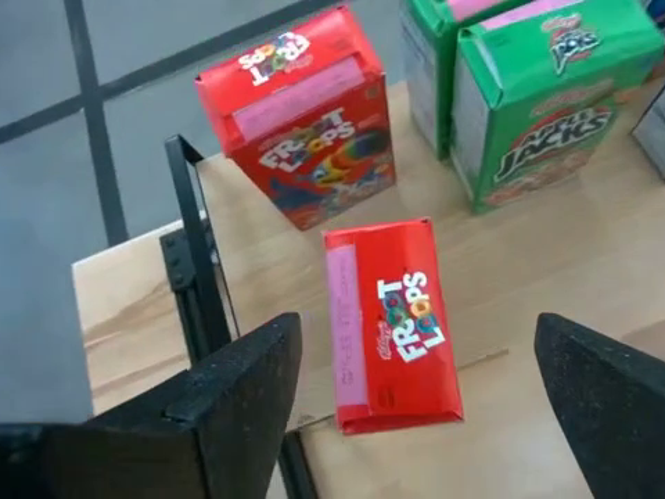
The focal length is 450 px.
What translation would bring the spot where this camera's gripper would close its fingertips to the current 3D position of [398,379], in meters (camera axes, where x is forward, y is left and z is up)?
(0.037, 0.000, -0.022)

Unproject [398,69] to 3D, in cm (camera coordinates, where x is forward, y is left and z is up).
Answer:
(132.4, -19.7, 53.3)

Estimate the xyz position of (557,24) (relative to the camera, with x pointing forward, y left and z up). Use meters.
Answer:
(0.166, -0.088, 0.088)

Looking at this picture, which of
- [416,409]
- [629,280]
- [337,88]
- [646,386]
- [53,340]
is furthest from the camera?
[53,340]

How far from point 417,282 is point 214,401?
9.8cm

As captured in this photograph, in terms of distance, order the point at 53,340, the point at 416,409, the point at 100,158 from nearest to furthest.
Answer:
the point at 416,409, the point at 53,340, the point at 100,158

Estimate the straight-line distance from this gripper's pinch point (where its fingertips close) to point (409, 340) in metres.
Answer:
0.040

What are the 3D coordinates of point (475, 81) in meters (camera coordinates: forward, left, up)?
(0.175, -0.058, 0.068)

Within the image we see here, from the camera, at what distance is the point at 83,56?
1769 mm

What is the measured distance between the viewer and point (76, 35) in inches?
71.12

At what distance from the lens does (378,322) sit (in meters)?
0.151

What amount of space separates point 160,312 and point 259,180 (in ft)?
0.999

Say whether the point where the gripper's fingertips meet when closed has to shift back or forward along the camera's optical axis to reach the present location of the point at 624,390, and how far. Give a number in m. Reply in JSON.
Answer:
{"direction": "back", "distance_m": 0.039}

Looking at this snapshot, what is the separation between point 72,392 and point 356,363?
1511mm

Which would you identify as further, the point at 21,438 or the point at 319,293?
the point at 319,293

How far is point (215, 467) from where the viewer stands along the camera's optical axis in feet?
0.215

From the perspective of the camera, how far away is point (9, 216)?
1.629m

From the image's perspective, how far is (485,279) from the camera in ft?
0.873

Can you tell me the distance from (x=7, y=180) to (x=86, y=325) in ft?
4.937

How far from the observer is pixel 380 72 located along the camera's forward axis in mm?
183

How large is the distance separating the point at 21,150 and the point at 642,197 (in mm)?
1958

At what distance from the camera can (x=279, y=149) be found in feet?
0.662

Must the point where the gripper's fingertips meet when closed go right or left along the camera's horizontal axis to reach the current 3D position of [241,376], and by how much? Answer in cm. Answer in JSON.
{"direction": "left", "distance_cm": 3.6}

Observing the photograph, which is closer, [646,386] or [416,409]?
[646,386]

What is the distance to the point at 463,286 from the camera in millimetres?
268

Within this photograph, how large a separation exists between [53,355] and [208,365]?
5.312 feet
